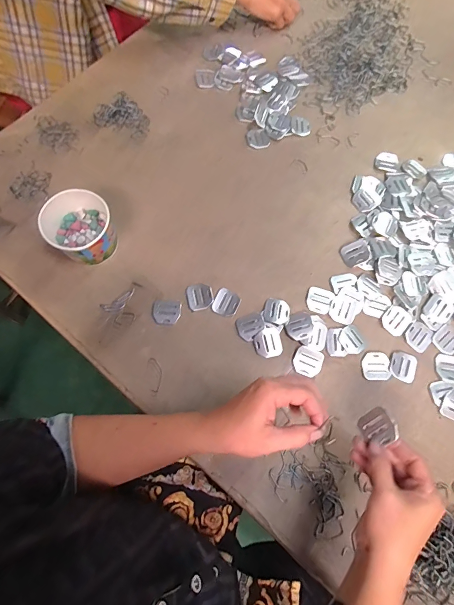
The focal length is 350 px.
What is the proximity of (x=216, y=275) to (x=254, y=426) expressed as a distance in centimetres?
26.0

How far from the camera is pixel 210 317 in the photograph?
0.517 m

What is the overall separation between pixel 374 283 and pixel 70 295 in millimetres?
460

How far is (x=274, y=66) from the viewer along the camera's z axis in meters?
0.679

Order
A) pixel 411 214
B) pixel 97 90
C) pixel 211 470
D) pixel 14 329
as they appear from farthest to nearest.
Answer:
pixel 14 329
pixel 97 90
pixel 411 214
pixel 211 470

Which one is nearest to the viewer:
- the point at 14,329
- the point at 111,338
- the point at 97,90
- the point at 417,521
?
the point at 417,521

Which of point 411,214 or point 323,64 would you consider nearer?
point 411,214

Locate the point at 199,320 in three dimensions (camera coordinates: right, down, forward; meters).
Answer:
(-0.041, 0.026, 0.515)

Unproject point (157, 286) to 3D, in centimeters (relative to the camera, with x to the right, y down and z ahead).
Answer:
(-10.5, -2.5, 52.8)

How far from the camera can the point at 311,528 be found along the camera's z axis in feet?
1.436

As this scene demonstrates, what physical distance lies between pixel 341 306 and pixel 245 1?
57.6 cm

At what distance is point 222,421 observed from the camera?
13.56 inches

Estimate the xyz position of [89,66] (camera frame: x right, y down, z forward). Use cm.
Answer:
(-26.6, -45.9, 67.7)

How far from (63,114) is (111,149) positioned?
13.5 centimetres

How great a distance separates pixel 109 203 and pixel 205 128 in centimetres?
22.2

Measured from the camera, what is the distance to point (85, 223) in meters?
0.525

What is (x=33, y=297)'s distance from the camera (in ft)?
1.719

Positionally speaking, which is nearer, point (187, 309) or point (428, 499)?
point (428, 499)

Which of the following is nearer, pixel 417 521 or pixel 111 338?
pixel 417 521

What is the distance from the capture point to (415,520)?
0.323 metres

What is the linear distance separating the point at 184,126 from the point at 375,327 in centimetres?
47.1

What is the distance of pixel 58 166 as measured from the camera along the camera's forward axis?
0.598 m

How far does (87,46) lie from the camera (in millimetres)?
682
